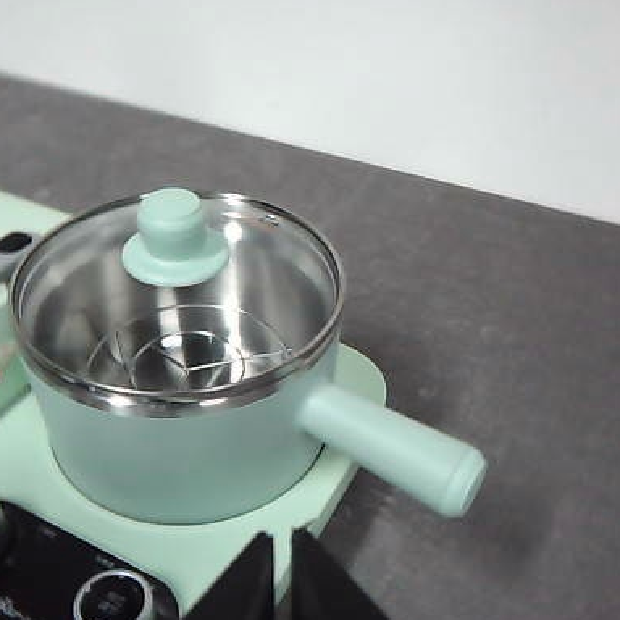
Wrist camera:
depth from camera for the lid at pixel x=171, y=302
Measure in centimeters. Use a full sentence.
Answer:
From the lens, the lid at pixel x=171, y=302 is about 36.8 cm away.
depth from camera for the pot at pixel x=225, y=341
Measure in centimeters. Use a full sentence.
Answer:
From the lens, the pot at pixel x=225, y=341 is about 38.6 cm away.
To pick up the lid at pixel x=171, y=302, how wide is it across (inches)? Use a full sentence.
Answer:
The true width of the lid at pixel x=171, y=302 is 3.9 in.
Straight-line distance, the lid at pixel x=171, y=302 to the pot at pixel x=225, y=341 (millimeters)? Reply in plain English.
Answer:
Straight-line distance, the lid at pixel x=171, y=302 to the pot at pixel x=225, y=341: 36 mm.
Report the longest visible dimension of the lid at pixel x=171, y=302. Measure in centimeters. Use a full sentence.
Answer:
The object referred to as the lid at pixel x=171, y=302 is roughly 15.1 cm long.
